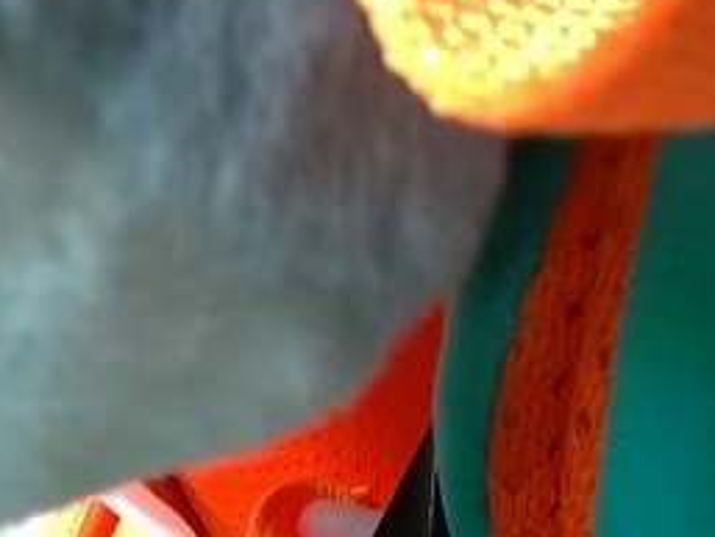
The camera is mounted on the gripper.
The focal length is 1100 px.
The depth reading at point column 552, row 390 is three inches.
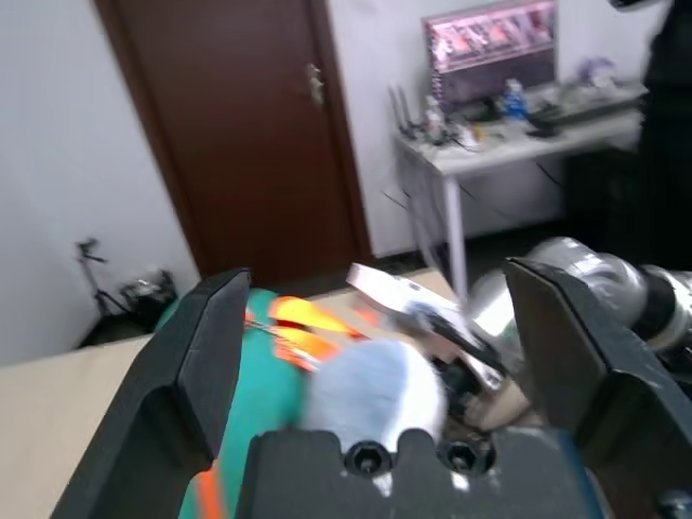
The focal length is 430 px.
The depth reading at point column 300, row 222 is eighty-nine inches.
